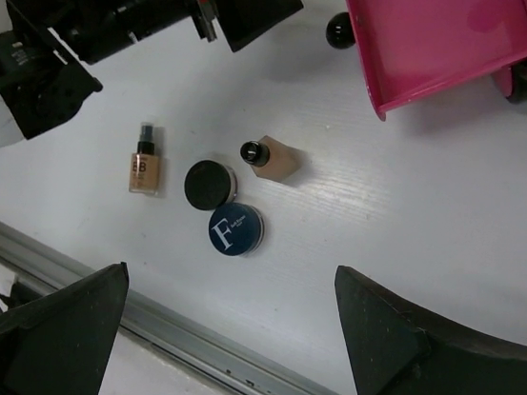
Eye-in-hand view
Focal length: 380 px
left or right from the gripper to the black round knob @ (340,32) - Right.
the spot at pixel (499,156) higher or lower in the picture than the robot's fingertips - Higher.
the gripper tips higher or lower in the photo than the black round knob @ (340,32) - Lower.
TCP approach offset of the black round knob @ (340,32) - 26 centimetres.
